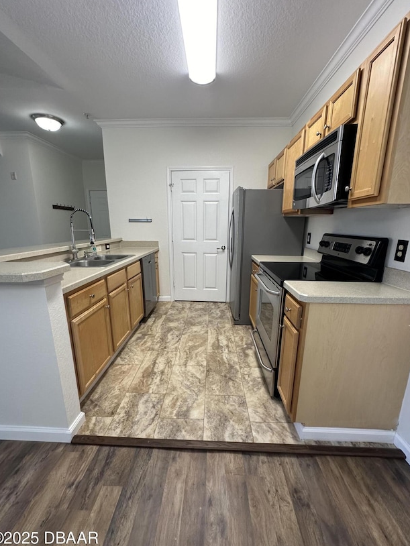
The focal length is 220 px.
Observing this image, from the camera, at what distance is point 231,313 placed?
316cm

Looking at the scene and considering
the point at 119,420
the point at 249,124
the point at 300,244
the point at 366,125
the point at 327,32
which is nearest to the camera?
the point at 366,125

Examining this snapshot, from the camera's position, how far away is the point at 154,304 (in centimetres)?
328

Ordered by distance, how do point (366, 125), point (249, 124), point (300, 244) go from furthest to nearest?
point (249, 124) > point (300, 244) > point (366, 125)

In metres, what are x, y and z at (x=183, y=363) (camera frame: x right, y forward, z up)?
(-0.20, 2.08, -0.86)

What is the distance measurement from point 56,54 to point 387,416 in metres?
3.66

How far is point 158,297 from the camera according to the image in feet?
12.2

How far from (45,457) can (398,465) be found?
196cm

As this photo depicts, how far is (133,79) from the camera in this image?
2.28 meters

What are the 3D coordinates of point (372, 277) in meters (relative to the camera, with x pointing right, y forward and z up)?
(1.06, 1.40, -0.03)

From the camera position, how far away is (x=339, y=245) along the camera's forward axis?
1.77 m

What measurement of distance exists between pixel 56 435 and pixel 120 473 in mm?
481

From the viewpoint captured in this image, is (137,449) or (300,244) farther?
(300,244)

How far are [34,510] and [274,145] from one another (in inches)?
161

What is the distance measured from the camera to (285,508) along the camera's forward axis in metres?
1.00

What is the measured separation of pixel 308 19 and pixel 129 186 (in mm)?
2650

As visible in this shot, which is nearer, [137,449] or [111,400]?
[137,449]

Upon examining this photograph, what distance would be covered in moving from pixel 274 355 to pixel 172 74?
2703 mm

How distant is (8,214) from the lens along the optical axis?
4.13m

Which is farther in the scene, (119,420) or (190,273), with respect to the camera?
(190,273)

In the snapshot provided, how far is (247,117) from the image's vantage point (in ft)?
10.1

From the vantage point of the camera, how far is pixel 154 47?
6.09 ft

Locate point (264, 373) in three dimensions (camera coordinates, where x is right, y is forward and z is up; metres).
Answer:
(0.50, 1.83, -0.84)
